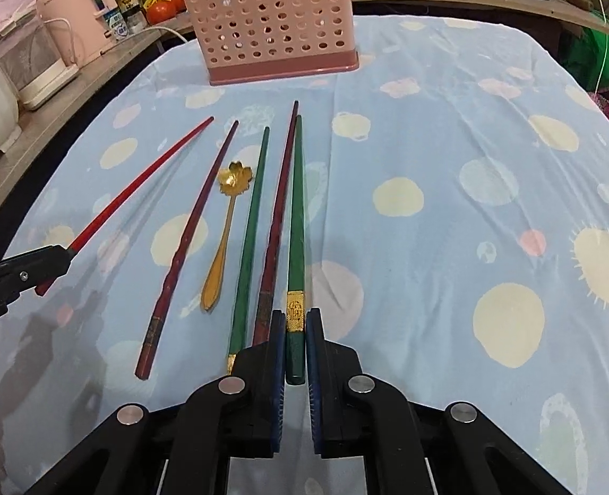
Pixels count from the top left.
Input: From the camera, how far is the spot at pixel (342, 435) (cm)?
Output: About 6.5 cm
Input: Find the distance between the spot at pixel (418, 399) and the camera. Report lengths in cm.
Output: About 13.9 cm
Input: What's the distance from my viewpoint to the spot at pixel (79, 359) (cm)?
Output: About 18.1 cm
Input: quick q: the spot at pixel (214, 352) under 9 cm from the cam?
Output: No
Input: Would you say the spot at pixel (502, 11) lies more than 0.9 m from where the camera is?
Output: No
